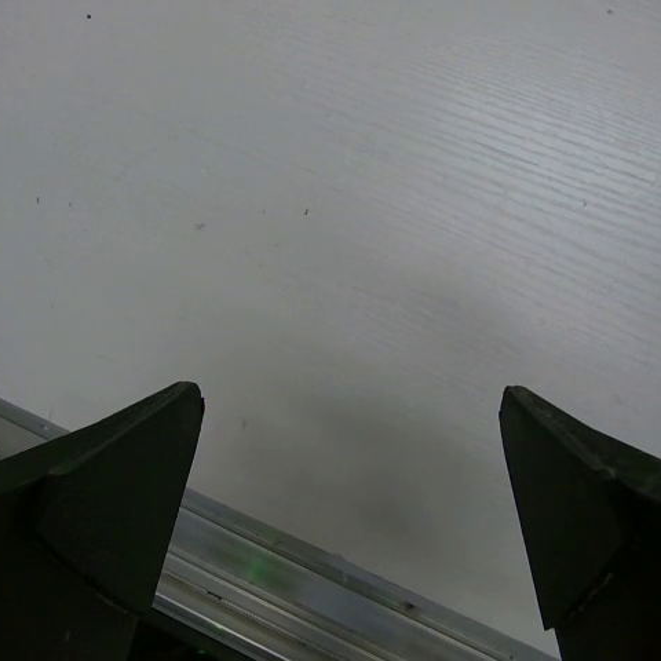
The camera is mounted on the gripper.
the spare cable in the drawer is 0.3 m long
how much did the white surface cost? can't tell from the photo
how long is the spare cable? the spare cable is 0.3 m long.
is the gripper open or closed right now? it's open, with a wide gap between the two fingers.
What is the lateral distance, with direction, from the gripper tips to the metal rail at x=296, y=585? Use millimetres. Maybe 32 millimeters to the left.
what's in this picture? two dark gripper fingers are over a white, faintly grained surface with a few small specks, and a metal rail runs diagonally along the bottom.
